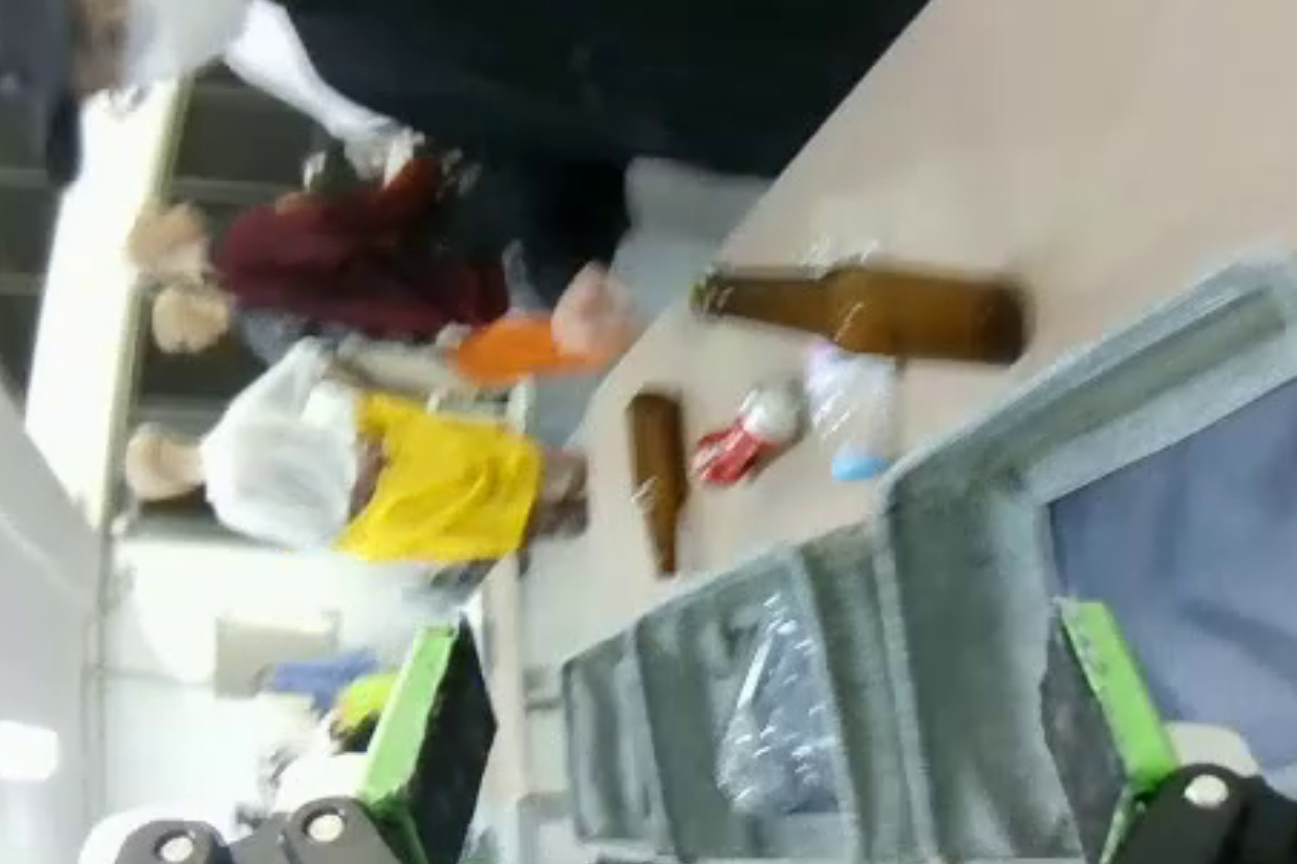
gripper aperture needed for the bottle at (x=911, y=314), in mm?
45 millimeters
